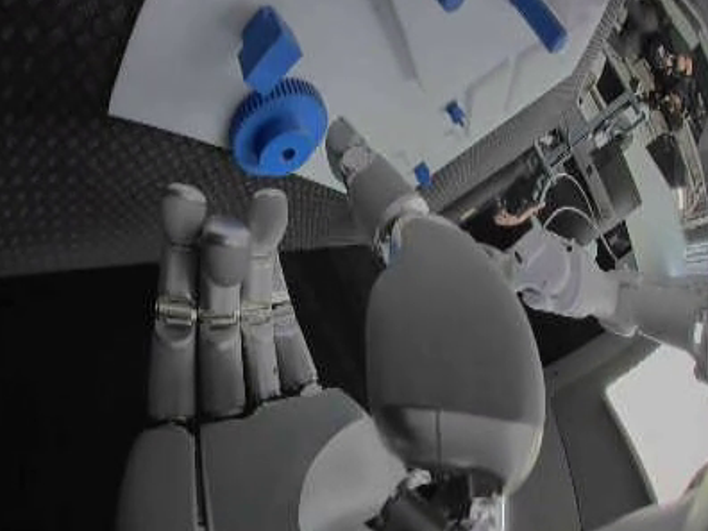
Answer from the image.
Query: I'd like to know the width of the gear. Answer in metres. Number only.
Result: 0.058
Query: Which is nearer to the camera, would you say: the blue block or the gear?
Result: blue block
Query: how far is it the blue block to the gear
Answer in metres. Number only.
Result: 0.049
